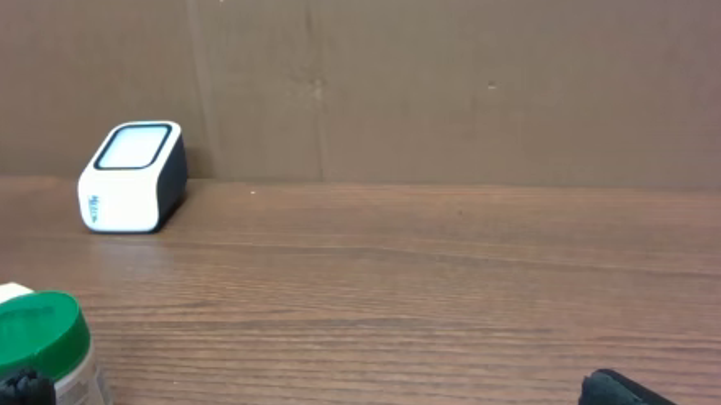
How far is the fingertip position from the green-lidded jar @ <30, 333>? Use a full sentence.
Right now, the green-lidded jar @ <30, 333> is 252mm from the gripper tips.
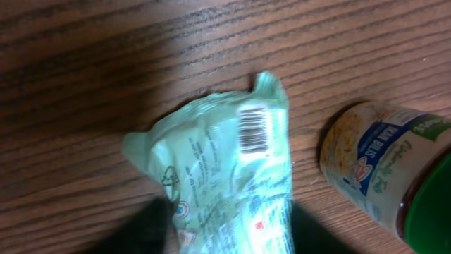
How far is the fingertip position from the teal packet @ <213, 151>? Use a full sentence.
Right now, the teal packet @ <213, 151> is 25mm from the gripper tips.
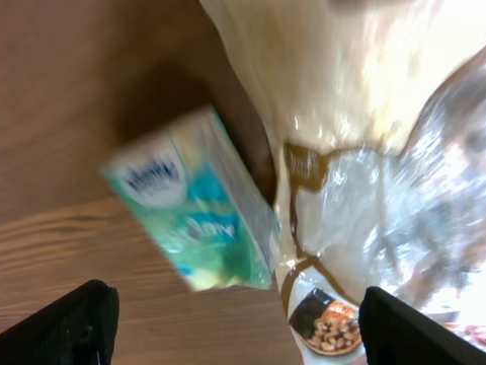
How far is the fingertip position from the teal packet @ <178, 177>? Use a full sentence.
Right now, the teal packet @ <178, 177> is 51mm from the gripper tips.
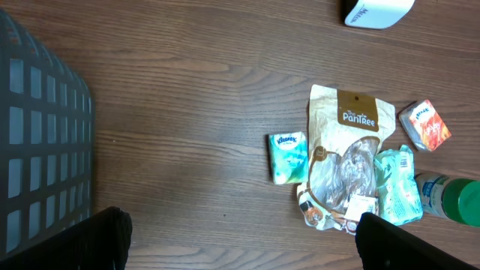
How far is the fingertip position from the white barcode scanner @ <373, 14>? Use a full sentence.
Right now, the white barcode scanner @ <373, 14> is 420mm from the gripper tips.
